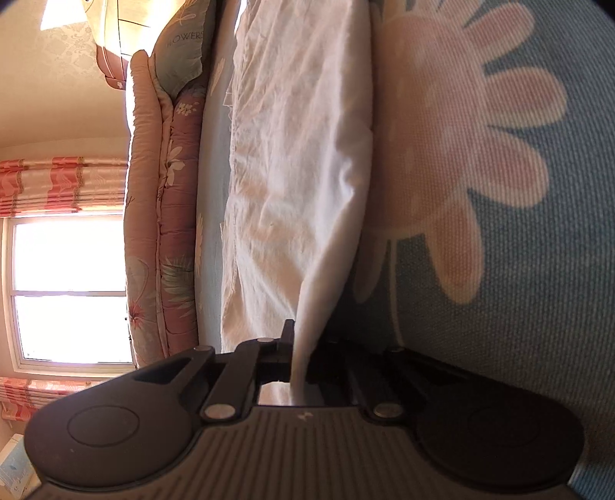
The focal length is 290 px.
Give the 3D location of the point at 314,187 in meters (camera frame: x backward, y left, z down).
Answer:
(-0.130, -0.004, -0.033)

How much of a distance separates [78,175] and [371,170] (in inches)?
89.77

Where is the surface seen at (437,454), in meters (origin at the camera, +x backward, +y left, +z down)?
(-0.041, -0.025, 0.037)

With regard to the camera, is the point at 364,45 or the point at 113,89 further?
the point at 113,89

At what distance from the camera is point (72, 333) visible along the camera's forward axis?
5.345 feet

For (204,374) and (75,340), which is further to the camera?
(75,340)

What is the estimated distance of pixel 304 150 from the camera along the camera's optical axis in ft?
0.455

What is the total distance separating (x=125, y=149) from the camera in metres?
1.751

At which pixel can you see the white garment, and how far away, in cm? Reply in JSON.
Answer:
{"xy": [292, 154], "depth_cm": 15.0}

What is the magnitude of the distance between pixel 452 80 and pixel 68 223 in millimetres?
2427

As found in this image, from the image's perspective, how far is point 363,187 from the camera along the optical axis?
10.1 cm

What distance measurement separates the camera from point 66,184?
4.942ft

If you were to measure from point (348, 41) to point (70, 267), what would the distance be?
2376mm

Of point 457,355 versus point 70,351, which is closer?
point 457,355

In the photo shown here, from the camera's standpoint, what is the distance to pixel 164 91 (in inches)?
26.64

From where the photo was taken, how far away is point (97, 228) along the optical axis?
175.9 cm

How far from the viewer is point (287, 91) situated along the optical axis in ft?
0.513

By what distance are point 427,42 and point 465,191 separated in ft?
0.167
